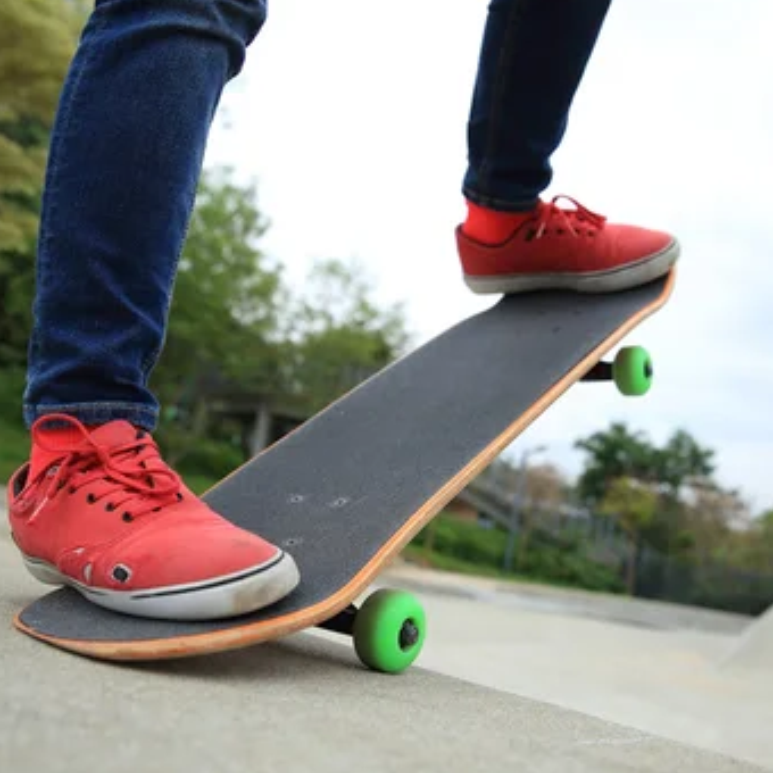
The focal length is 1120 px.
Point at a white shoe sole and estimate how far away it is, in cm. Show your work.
Location: (189, 594)
Opposite edges: (37, 578), (298, 583)
Apparent span = √((298 - 37)² + (583 - 578)²) = 261 px
Physical span ≈ 22.1 cm
Distance = focal length · physical span / apparent span = 1120 · 22.1 / 261 = 94.8 cm
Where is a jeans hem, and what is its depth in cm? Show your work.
Location: (96, 412)
Opposite edges: (23, 410), (158, 414)
Apparent span = √((158 - 23)² + (414 - 410)²) = 135 px
Physical span ≈ 12.5 cm
Distance = focal length · physical span / apparent span = 1120 · 12.5 / 135 = 103.7 cm
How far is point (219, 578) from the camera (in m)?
0.94
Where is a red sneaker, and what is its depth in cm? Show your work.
Location: (135, 530)
Opposite edges: (19, 469), (273, 601)
Apparent span = √((273 - 19)² + (601 - 469)²) = 286 px
Physical span ≈ 25.6 cm
Distance = focal length · physical span / apparent span = 1120 · 25.6 / 286 = 100.3 cm
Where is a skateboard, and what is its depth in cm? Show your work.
Location: (383, 476)
Opposite edges: (96, 658), (674, 271)
Apparent span = √((674 - 96)² + (658 - 271)²) = 696 px
Physical span ≈ 80.1 cm
Distance = focal length · physical span / apparent span = 1120 · 80.1 / 696 = 128.9 cm
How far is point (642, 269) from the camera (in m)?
1.62
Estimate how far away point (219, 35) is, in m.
1.04
